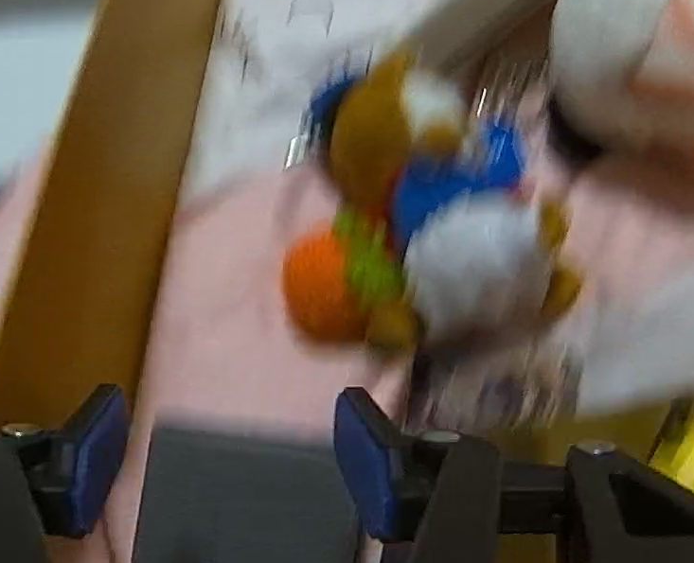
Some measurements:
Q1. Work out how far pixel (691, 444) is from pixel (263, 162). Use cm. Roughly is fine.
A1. Approximately 23 centimetres.

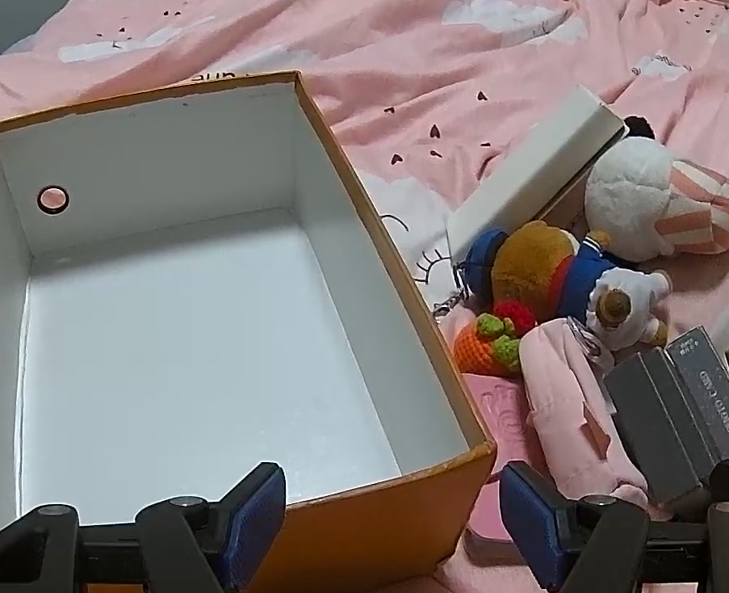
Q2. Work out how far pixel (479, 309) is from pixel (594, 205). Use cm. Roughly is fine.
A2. Approximately 10 centimetres.

